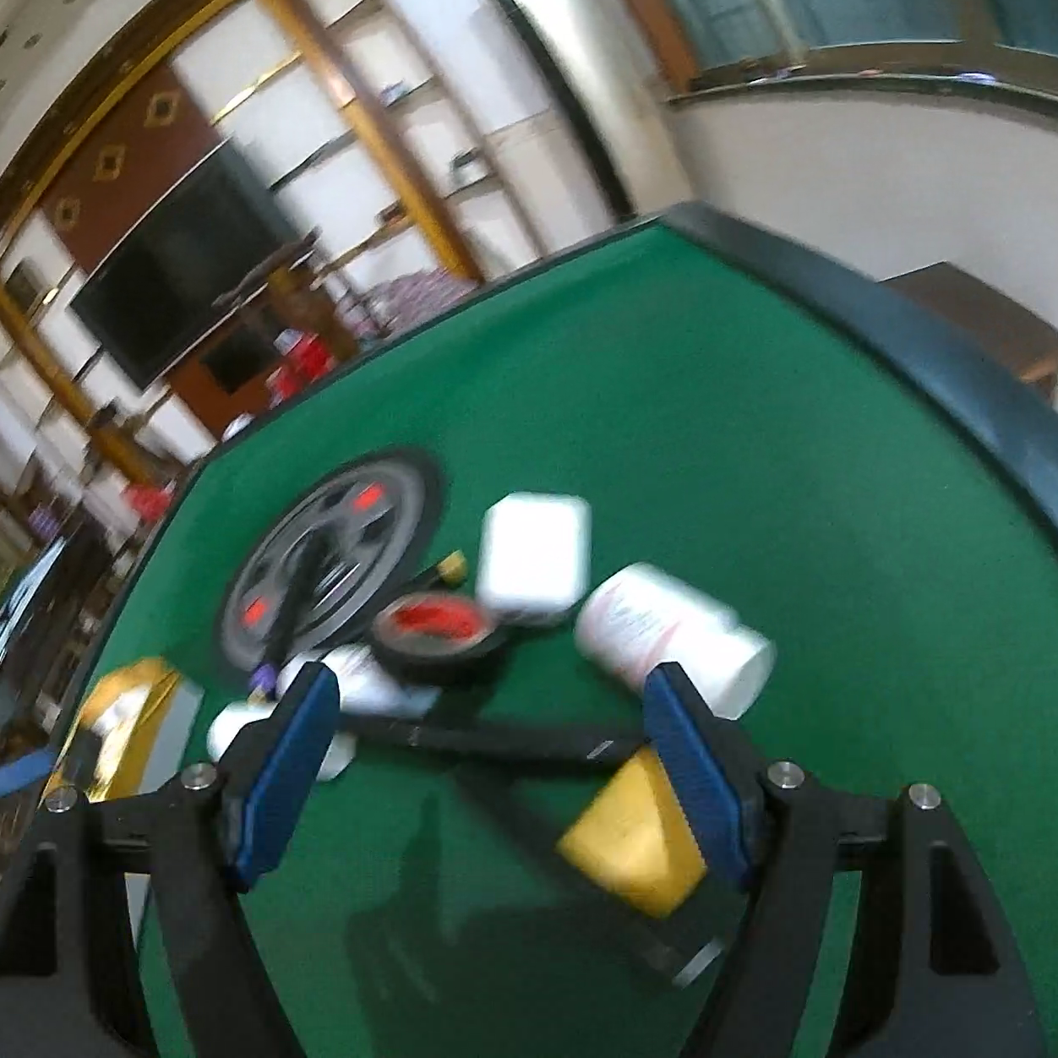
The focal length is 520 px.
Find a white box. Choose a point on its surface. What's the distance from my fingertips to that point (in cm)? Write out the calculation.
Where the fingertips would meet: at (497, 671), depth ~ 12.9 cm
White box: at (534, 554), depth ~ 20.5 cm
Forward = object depth - fingertip depth = 20.5 - 12.9 = 7.6 cm
Right of the fingertips ~ 1.5 cm
Down from the fingertips ~ -2.6 cm
Straight-line distance = sqrt(forward**2 + right**2 + down**2) = sqrt(7.6**2 + 1.5**2 + (-2.6)**2) = 8.2 cm
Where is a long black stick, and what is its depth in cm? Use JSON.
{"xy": [496, 733], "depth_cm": 17.1}
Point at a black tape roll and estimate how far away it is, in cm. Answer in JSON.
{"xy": [437, 628], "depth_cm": 20.1}
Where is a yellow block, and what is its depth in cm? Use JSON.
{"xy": [631, 839], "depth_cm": 10.9}
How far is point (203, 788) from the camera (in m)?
0.068
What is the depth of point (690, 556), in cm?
20.8
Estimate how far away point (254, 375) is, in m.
2.285
